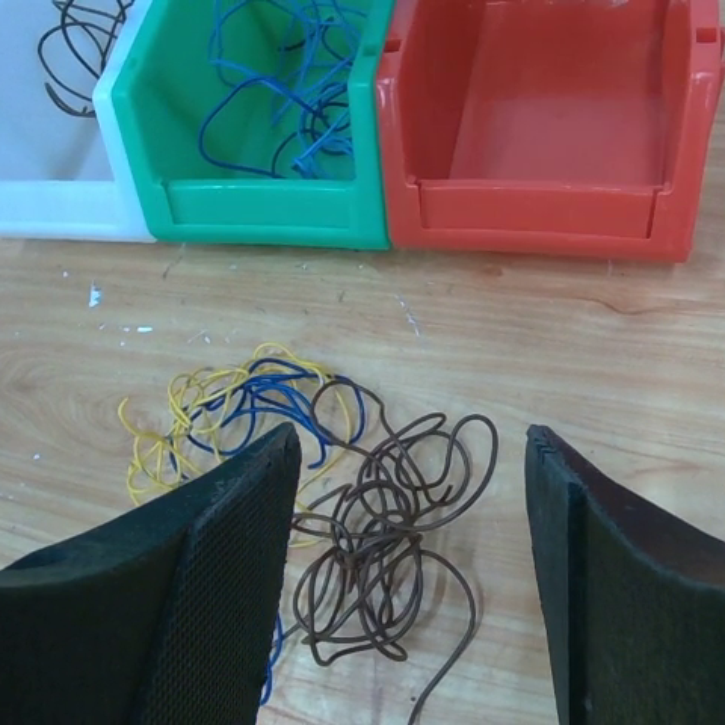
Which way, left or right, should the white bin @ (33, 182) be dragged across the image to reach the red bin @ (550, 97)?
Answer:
right
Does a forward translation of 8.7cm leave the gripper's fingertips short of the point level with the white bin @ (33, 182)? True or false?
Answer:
True.
